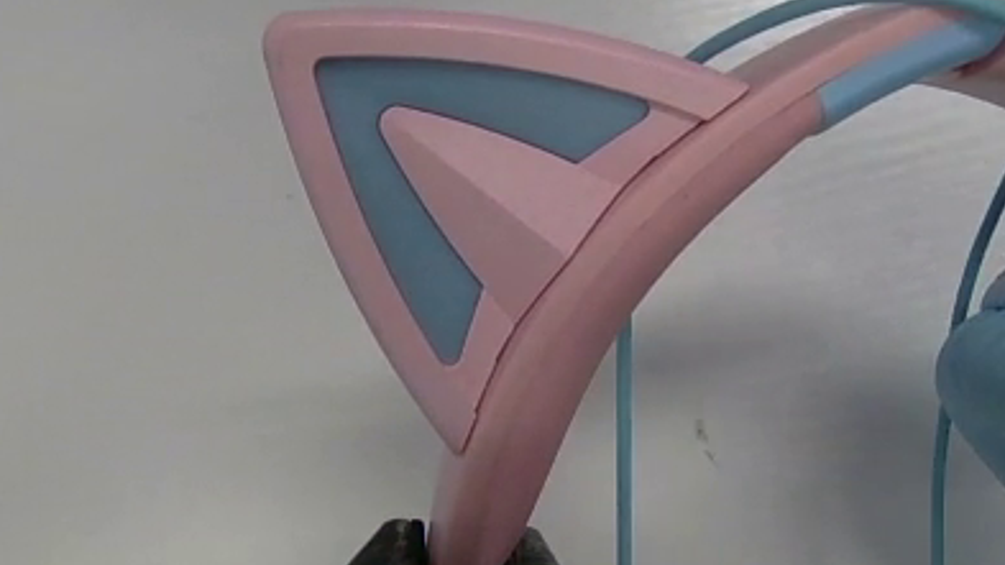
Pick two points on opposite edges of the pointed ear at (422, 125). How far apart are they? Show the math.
Physical span ≈ 4.0 cm
Edges: (285, 17), (574, 246)
Span in the image = √((574 - 285)² + (246 - 17)²) = 369 px
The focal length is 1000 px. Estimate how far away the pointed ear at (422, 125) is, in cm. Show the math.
Distance = focal length × physical span / span in the image = 1000 × 4.0 / 369 = 10.8 cm
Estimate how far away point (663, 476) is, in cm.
27.0
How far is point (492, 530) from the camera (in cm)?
12.2
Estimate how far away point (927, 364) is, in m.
0.253
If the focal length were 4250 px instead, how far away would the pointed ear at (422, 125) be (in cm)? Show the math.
Distance = focal length × physical span / span in the image = 4250 × 4.0 / 369 = 46.1 cm
